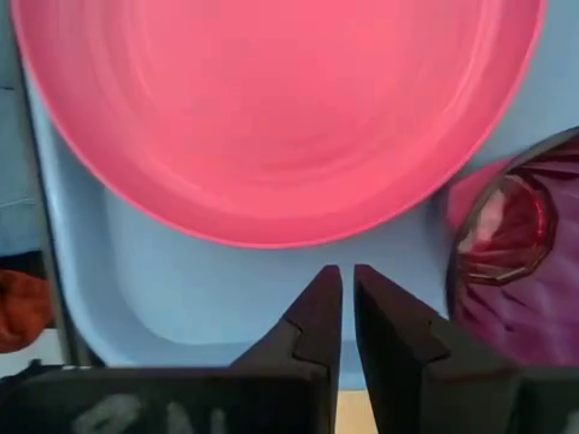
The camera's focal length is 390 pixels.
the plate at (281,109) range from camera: 216 millimetres
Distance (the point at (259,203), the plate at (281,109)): 53 millimetres
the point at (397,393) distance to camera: 73 millimetres
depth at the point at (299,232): 195 millimetres
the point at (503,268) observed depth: 210 millimetres
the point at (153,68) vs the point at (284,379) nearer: The point at (284,379)
